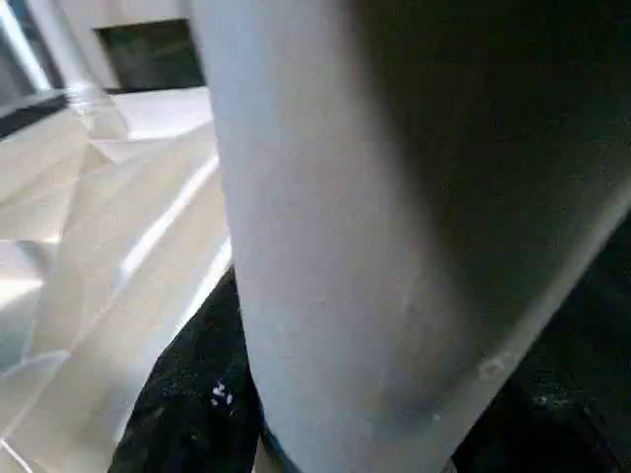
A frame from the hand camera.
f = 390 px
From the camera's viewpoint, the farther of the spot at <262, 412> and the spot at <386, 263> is the spot at <262, 412>.
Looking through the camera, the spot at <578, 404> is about 6.6 cm away.
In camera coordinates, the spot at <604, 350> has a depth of 22.3 cm.
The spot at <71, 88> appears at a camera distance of 49.9 cm.
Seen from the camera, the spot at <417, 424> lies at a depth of 6.5 cm.
